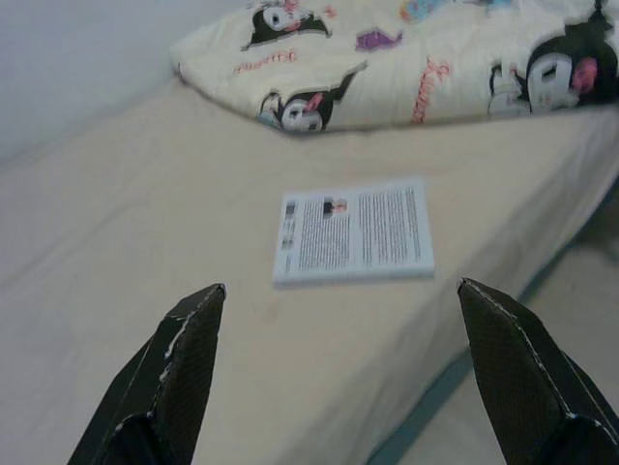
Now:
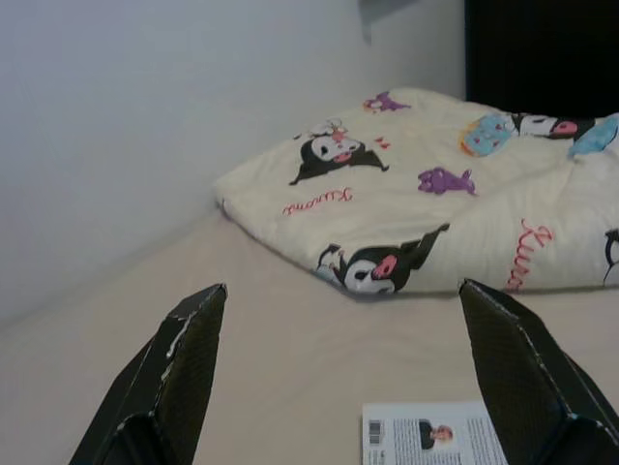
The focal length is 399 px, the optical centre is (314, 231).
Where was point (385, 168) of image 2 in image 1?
[329, 34]
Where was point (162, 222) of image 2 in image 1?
[122, 84]
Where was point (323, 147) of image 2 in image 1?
[275, 16]
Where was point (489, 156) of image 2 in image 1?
[424, 22]
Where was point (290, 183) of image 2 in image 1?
[242, 48]
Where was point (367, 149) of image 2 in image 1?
[315, 19]
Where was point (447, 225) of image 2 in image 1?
[365, 63]
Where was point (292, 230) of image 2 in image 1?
[240, 84]
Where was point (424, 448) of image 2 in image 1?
[324, 217]
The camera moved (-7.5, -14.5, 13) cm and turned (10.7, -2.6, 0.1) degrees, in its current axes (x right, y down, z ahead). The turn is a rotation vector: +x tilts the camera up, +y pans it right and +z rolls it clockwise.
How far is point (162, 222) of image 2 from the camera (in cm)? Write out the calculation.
Match in image 1: (122, 84)
Lens distortion: small
With the camera's turn undone = (122, 84) rotated by (-10.7, 2.6, -0.1) degrees = (152, 166)
Parallax in y = 166 - 222 = -56 px
Pixels from centre = 166 - 231 = -65 px
Depth = (focal length · move down - pixels from centre · move ahead) / parallax = (399 · (-14.5) - (-65) · 13) / (-56) = (-5785.5 - (-845)) / (-56) = -4940.5 / (-56) = 88.2 cm
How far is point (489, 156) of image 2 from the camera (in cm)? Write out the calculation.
Match in image 1: (424, 22)
Lens distortion: small
With the camera's turn undone = (424, 22) rotated by (-10.7, 2.6, -0.1) degrees = (434, 107)
Parallax in x = 434 - 489 = -55 px
Pixels from centre = 434 - 314 = 120 px
Depth = (focal length · move right - pixels from centre · move ahead) / parallax = (399 · (-7.5) - 120 · 13) / (-55) = (-2992.5 - 1560) / (-55) = -4552.5 / (-55) = 82.8 cm
